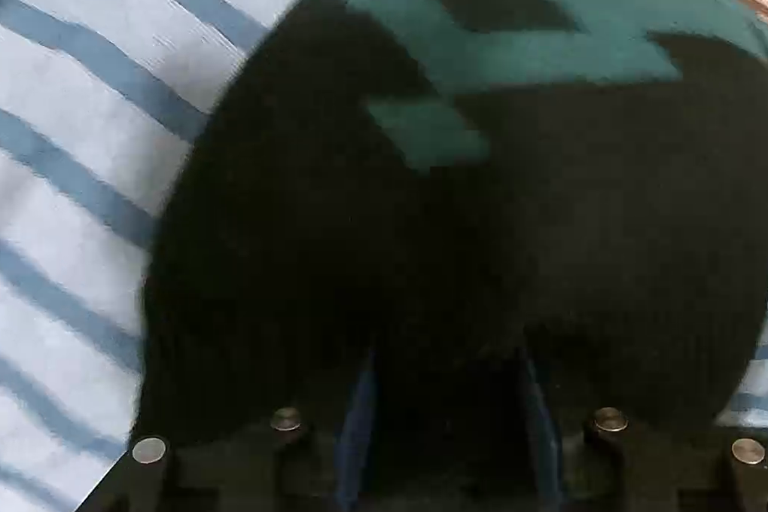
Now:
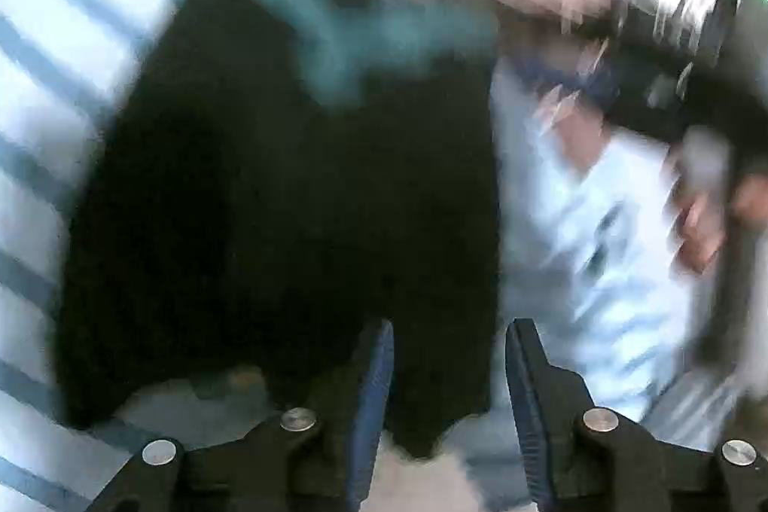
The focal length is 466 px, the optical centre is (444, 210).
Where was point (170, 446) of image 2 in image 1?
on the gripper
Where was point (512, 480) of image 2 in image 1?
out of view
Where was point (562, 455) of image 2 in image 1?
on the gripper
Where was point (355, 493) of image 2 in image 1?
on the gripper
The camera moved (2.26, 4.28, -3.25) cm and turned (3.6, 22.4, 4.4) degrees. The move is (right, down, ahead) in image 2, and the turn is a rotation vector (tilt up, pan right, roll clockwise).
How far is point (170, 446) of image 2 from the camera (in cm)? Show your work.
Same point in image 1: it moves with the camera, so can't triangulate
Depth by eye ≈ 6.2 cm
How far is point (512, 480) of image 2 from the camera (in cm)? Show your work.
Same point in image 1: out of view, so can't triangulate
Depth by eye ≈ 25.8 cm
